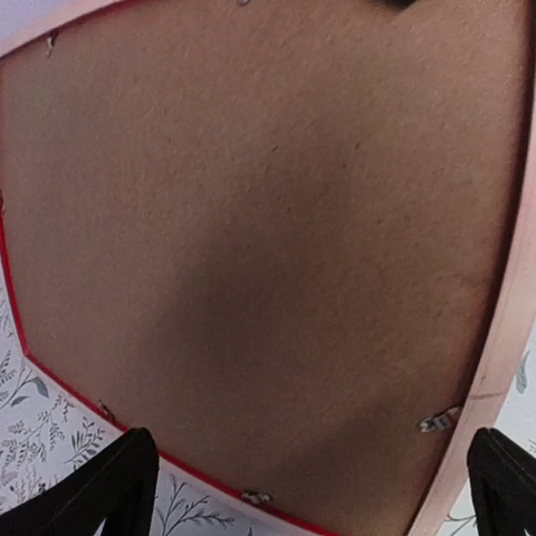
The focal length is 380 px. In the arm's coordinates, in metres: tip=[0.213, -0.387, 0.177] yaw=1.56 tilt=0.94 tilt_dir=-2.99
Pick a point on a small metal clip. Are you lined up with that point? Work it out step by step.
Small metal clip: at (442, 421)
Going straight down, the gripper lands at: (353, 449)
Offset right in the picture ≈ 0.042 m
Offset up in the picture ≈ 0.010 m
Picture right, in the arm's axes = (cos(yaw), sin(yaw)) = (cos(1.56), sin(1.56)) = (0.011, 1.000)
Picture up, in the arm's axes = (-sin(yaw), cos(yaw)) = (-1.000, 0.011)
Move = offset right × picture right + offset up × picture up = 0.042 × (0.011, 1.000) + 0.010 × (-1.000, 0.011) = (-0.010, 0.042) m
New position = tip + move = (0.213, -0.387) + (-0.010, 0.042) = (0.203, -0.345) m
Distance to move = √((-0.010)² + 0.042²) = 0.043 m
Lined up (within 0.02 m)? 0.043 ≥ 0.02, so no
